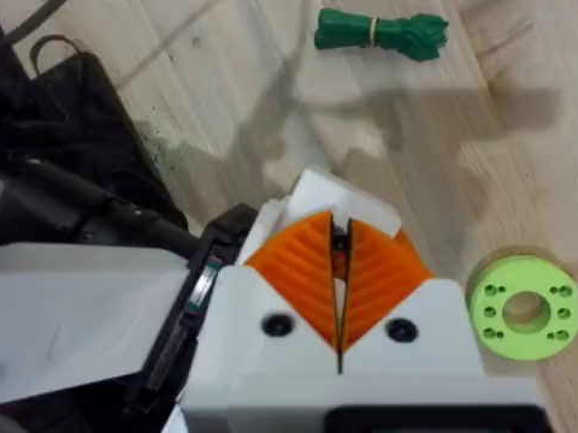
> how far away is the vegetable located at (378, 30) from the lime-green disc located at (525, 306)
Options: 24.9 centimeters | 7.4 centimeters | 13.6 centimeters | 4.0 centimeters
24.9 centimeters
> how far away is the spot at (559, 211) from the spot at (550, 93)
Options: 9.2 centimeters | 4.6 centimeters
9.2 centimeters
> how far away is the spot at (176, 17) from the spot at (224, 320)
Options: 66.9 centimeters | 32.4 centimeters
32.4 centimeters
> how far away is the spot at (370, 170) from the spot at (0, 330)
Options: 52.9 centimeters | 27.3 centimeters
27.3 centimeters
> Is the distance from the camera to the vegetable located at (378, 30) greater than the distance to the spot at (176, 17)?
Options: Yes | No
No
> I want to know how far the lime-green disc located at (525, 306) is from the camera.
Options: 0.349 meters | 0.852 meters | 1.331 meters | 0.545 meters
0.349 meters
